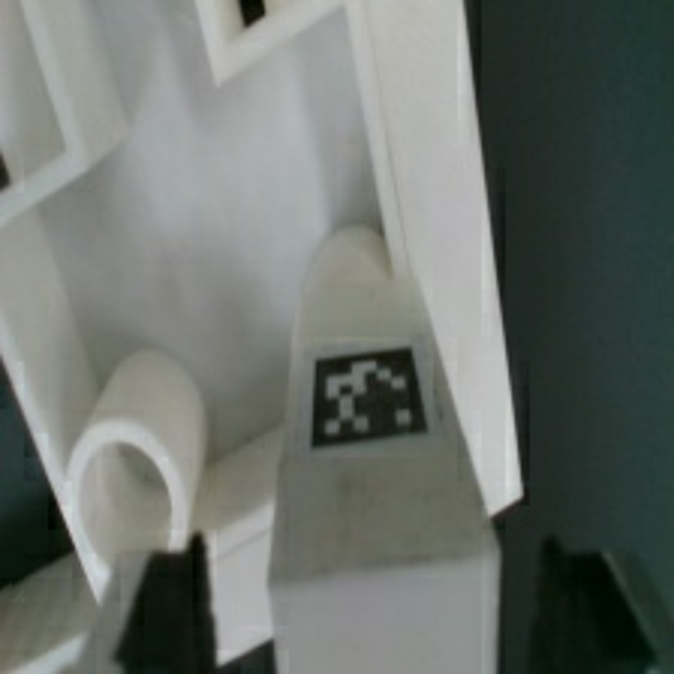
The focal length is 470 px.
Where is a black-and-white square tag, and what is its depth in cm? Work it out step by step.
Position in the image: (356, 395)
Edges: (314, 404), (421, 388)
Span in the image = √((421 - 314)² + (404 - 388)²) = 108 px
True span ≈ 2.1 cm
Distance from the camera = focal length · true span / span in the image = 470 · 2.1 / 108 = 9.1 cm
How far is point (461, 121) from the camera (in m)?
0.11
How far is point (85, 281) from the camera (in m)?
0.15
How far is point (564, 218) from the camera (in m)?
0.15
